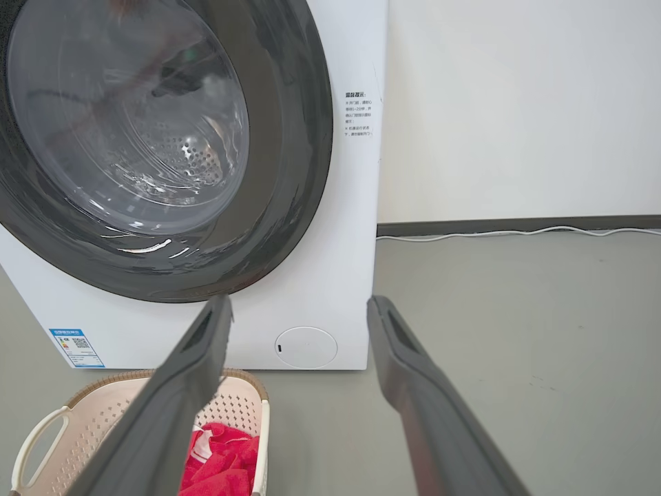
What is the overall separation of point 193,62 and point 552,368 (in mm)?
748

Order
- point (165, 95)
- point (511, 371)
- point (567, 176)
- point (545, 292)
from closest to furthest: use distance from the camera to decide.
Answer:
point (165, 95)
point (511, 371)
point (545, 292)
point (567, 176)

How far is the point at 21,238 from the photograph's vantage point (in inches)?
18.01

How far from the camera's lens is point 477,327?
726mm

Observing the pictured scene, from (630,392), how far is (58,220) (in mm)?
953

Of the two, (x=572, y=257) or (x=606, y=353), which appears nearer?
(x=606, y=353)

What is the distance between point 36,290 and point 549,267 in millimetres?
1129

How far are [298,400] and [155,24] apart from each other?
58.8 centimetres

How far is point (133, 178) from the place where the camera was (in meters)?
0.485

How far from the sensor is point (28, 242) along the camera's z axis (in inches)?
18.13

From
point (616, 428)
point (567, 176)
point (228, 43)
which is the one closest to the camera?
point (228, 43)

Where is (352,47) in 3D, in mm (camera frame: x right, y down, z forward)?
(22, -216, 382)

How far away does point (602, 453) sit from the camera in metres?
0.488

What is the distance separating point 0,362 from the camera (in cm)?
68.5

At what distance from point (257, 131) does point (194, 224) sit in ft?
0.555

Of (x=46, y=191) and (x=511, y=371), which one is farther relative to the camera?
(x=511, y=371)

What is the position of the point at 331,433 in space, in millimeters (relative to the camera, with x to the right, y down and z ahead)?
(2, 303, 530)

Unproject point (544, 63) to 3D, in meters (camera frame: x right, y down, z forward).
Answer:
(0.497, -0.430, 0.857)

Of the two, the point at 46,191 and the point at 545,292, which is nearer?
the point at 46,191

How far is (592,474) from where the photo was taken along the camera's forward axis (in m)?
0.462

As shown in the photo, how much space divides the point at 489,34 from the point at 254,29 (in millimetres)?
703

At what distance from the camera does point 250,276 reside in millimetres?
482

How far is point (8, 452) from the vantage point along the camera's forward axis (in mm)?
497
